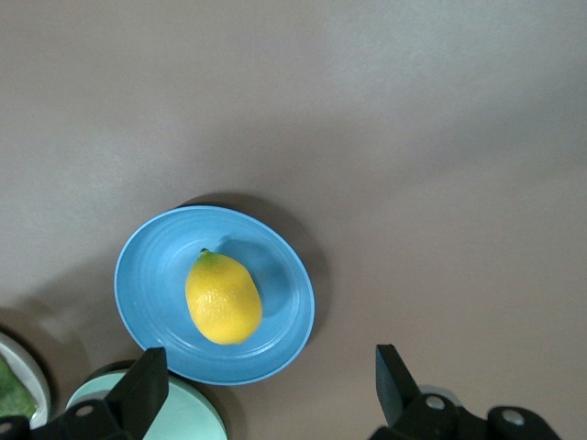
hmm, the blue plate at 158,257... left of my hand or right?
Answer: Left!
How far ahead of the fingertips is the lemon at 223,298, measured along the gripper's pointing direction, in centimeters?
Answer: About 13.4 centimeters along the axis.
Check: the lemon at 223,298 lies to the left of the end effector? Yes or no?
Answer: Yes.
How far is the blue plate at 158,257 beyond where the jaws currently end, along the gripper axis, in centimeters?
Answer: About 19.0 centimeters.
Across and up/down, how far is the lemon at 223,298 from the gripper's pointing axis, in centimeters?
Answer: You'd move 4.9 centimeters left and 2.1 centimeters down.
